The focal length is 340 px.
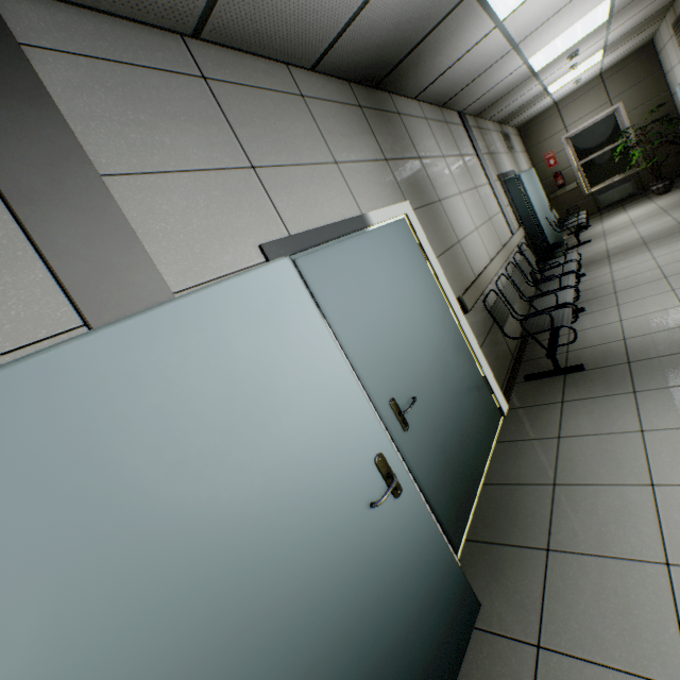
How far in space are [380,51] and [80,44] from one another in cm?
224

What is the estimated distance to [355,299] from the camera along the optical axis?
2.10 metres

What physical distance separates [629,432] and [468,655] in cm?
178

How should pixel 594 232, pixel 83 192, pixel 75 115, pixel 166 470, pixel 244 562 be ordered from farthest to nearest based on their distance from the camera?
1. pixel 594 232
2. pixel 75 115
3. pixel 83 192
4. pixel 244 562
5. pixel 166 470

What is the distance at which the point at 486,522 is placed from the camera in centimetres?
226

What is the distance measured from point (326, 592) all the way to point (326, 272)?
1504mm

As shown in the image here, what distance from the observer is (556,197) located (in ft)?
32.8

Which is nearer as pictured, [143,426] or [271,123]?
[143,426]

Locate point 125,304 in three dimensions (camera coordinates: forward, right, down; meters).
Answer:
(1.15, -0.73, -0.12)

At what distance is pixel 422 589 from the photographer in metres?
1.54

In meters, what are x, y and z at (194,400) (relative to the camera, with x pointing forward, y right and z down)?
(1.09, -0.47, 0.19)

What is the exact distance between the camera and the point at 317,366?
1449 mm

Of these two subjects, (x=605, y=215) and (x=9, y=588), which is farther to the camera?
(x=605, y=215)

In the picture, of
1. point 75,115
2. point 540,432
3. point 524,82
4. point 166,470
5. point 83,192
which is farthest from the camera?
point 524,82

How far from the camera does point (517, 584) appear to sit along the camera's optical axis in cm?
181

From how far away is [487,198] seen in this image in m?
5.17

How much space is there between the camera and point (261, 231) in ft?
5.68

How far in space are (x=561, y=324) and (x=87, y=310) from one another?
371 cm

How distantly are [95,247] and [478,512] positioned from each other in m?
2.64

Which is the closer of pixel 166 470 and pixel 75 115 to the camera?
pixel 166 470

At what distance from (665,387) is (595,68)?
8.81 meters

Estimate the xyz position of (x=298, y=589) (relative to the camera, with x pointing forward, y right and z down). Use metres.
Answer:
(1.16, -0.14, 0.85)

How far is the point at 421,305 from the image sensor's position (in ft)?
8.80
